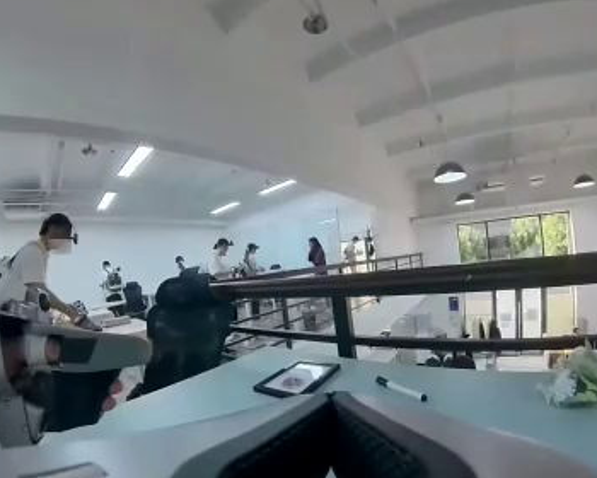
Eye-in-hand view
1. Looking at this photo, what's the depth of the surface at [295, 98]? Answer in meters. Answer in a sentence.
Along the camera's viewing axis, the surface at [295, 98] is 3.21 meters out.
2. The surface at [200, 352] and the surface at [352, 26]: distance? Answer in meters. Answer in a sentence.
In the real scene, the surface at [200, 352] and the surface at [352, 26] are separated by 3.44 meters, point to point.
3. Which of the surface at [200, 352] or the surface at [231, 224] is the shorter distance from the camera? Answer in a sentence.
The nearer to the camera, of the surface at [200, 352] and the surface at [231, 224], is the surface at [200, 352].
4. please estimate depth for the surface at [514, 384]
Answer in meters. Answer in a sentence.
Looking through the camera, the surface at [514, 384] is about 0.38 meters away.
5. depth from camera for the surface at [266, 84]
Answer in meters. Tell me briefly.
The depth of the surface at [266, 84] is 2.82 meters.
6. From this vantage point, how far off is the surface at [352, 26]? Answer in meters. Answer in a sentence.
The camera is separated from the surface at [352, 26] by 2.51 meters.
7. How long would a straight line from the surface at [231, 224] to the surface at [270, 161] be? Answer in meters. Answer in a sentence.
distance from the surface at [231, 224] to the surface at [270, 161] is roughly 3.43 meters
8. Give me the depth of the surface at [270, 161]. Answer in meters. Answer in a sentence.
Relative to the camera, the surface at [270, 161] sits at a depth of 2.88 meters.
